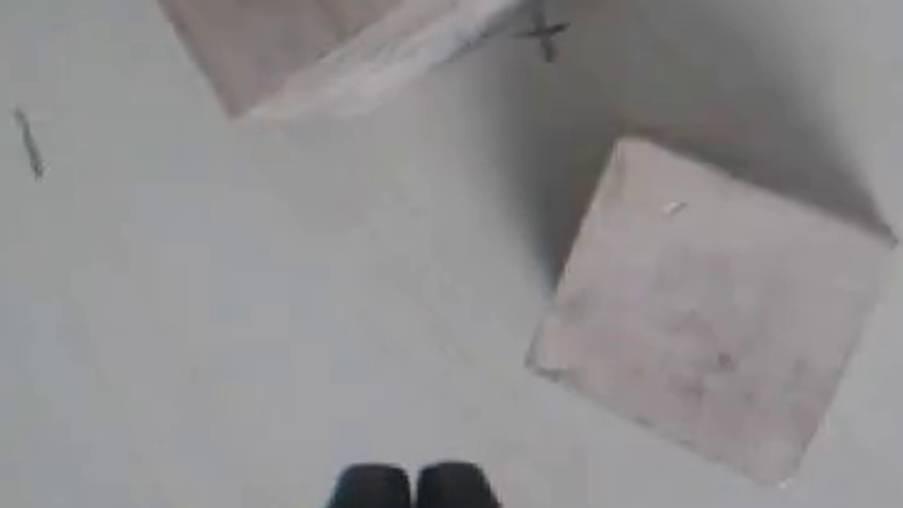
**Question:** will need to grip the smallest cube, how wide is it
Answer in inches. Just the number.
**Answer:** 1.5

